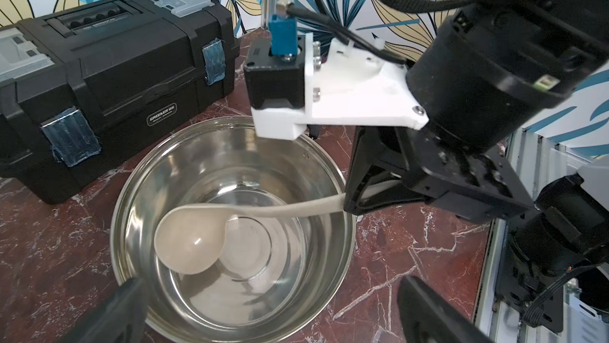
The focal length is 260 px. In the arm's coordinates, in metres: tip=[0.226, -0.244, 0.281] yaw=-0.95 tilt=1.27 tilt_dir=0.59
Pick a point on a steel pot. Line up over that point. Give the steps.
Steel pot: at (137, 189)
Going straight down, the gripper lands: below the image
Offset right in the image: about -0.141 m
Offset up in the image: about 0.146 m
Image right, in the arm's axes = (cos(yaw), sin(yaw)) = (cos(-0.95), sin(-0.95)) = (0.582, -0.813)
Image up, in the arm's axes = (-sin(yaw), cos(yaw)) = (0.813, 0.582)
Move = offset right * image right + offset up * image up = -0.141 * (0.582, -0.813) + 0.146 * (0.813, 0.582) = (0.037, 0.200) m
Goal = tip + move = (0.226, -0.244) + (0.037, 0.200) = (0.263, -0.044) m
Length of the move = sqrt(0.037^2 + 0.200^2) = 0.203 m
Lined up before the move (within 0.02 m)? 0.203 >= 0.02, so no
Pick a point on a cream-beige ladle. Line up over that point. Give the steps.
Cream-beige ladle: at (189, 243)
Going straight down, the gripper lands: below the image
Offset right in the image: about -0.082 m
Offset up in the image: about 0.113 m
Image right, in the arm's axes = (cos(yaw), sin(yaw)) = (cos(-0.95), sin(-0.95)) = (0.582, -0.813)
Image up, in the arm's axes = (-sin(yaw), cos(yaw)) = (0.813, 0.582)
Move = offset right * image right + offset up * image up = -0.082 * (0.582, -0.813) + 0.113 * (0.813, 0.582) = (0.044, 0.132) m
Goal = tip + move = (0.226, -0.244) + (0.044, 0.132) = (0.270, -0.112) m
Length of the move = sqrt(0.044^2 + 0.132^2) = 0.139 m
Lined up before the move (within 0.02 m)? 0.139 >= 0.02, so no
